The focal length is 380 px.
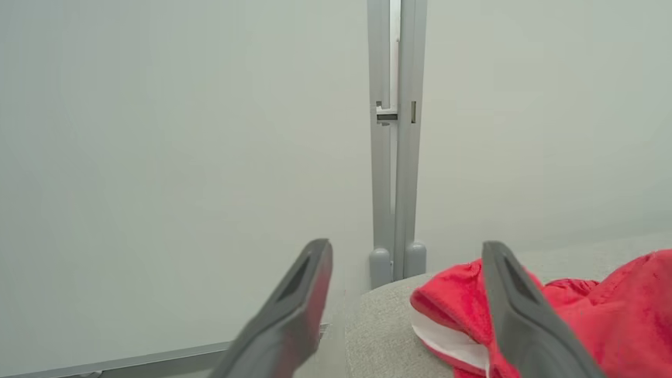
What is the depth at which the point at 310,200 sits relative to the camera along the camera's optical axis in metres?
0.648

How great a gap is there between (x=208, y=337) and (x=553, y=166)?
28.43 inches

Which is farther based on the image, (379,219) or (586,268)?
(379,219)

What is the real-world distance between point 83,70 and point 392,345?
51.2cm

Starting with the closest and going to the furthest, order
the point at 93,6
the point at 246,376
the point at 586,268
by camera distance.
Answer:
the point at 246,376, the point at 586,268, the point at 93,6

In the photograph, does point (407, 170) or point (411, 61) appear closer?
point (411, 61)

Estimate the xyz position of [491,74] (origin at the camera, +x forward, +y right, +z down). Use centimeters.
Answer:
(60.8, 25.5, -18.8)

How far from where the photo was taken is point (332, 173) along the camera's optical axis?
636 millimetres

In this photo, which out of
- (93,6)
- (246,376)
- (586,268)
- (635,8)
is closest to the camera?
(246,376)

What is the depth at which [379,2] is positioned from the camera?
0.560m

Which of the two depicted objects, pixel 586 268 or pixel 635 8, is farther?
pixel 635 8

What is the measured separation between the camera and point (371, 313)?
0.388m

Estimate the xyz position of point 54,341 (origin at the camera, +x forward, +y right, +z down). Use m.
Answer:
(0.676, -0.467, 0.257)

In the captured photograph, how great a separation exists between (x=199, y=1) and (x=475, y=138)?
454mm

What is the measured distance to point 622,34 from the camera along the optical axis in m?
0.600

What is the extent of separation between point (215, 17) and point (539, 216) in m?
0.655

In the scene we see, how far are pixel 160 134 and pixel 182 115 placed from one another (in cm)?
4.2

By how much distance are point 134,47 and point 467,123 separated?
0.492 meters

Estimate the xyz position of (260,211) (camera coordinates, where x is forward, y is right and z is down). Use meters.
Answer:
(0.643, -0.119, 0.038)

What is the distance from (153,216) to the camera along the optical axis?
62.2 cm

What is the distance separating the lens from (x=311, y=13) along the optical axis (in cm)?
55.0

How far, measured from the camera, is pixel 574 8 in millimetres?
579

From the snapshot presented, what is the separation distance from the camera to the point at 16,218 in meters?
0.596
